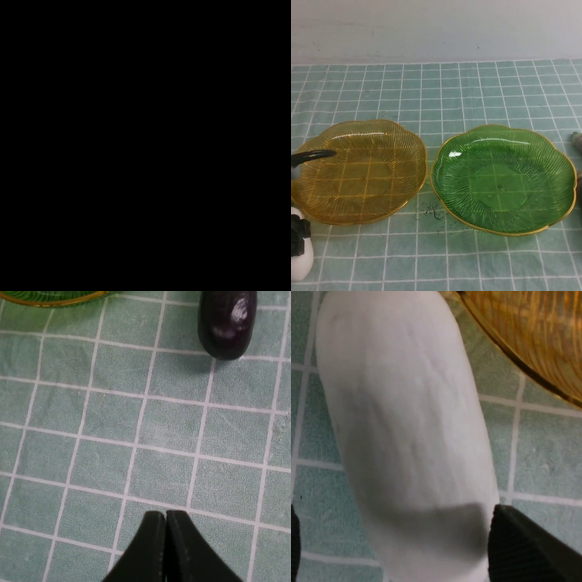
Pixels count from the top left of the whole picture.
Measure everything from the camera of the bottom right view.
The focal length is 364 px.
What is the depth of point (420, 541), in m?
0.12
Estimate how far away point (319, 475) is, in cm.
15.8
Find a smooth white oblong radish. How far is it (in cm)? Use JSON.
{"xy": [402, 424], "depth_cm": 11.0}
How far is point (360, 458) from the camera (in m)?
0.12
